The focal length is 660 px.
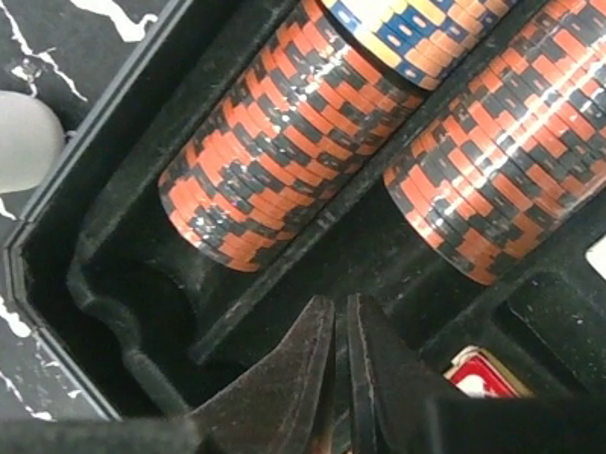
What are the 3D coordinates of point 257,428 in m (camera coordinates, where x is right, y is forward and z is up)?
(-0.005, 0.076, -0.023)

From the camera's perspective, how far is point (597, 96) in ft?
0.423

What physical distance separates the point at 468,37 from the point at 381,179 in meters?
0.044

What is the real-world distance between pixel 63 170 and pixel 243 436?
13.2cm

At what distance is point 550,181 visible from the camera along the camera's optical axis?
0.451ft

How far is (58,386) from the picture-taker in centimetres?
26.8

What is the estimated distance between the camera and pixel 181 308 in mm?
214

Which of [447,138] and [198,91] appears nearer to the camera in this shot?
[447,138]

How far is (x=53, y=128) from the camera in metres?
0.230

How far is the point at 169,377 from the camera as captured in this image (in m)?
0.195

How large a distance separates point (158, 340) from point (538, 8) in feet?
0.460

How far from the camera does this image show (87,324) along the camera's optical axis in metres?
0.201

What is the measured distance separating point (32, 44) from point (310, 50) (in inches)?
5.35

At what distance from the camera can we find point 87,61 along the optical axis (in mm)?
234

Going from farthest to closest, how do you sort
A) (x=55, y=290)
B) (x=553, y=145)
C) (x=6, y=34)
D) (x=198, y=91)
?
(x=6, y=34)
(x=55, y=290)
(x=198, y=91)
(x=553, y=145)

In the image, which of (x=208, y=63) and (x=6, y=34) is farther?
(x=6, y=34)

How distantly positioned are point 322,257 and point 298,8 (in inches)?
2.69

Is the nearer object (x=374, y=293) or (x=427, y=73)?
(x=427, y=73)

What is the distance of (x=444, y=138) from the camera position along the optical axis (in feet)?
0.482

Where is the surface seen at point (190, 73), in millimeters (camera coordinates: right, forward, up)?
(-30, 178, 41)

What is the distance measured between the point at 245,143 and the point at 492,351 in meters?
0.083

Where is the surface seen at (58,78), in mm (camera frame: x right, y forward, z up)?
(-87, 241, 53)

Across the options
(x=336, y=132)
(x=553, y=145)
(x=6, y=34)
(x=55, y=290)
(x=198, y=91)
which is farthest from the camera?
(x=6, y=34)
